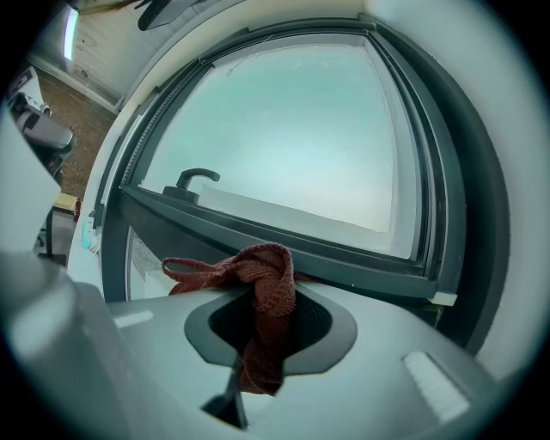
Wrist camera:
- the spot at pixel (321, 204) camera range: 7.1 inches
- depth at the spot at pixel (368, 274): 3.1 inches
- the spot at pixel (277, 238) depth: 4.7 inches
- lens-to-spot at pixel (204, 160) distance: 10.6 inches
- depth reading for the spot at pixel (297, 146): 8.1 inches
- camera proximity the spot at pixel (276, 274) vs the spot at pixel (259, 145): the spot at pixel (276, 274)
- dist the spot at pixel (297, 146) to the spot at pixel (321, 204): 4.3 inches
